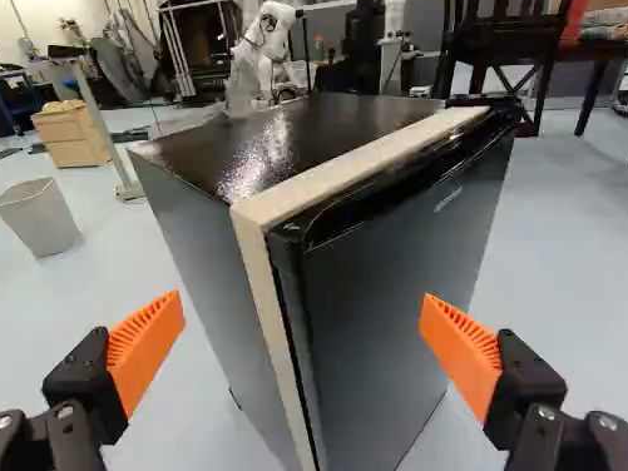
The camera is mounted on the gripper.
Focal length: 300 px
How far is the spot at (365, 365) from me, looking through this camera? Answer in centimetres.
It's 38.5 centimetres away.
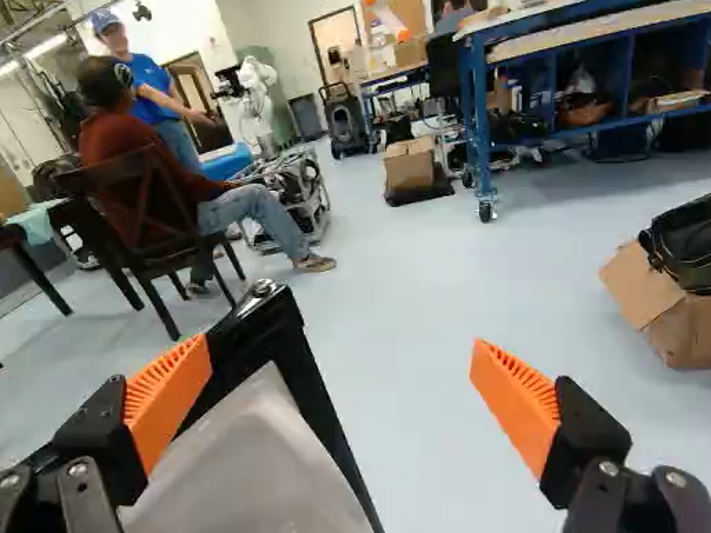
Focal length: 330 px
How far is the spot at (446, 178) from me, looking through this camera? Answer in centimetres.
It's 271.1 centimetres away.
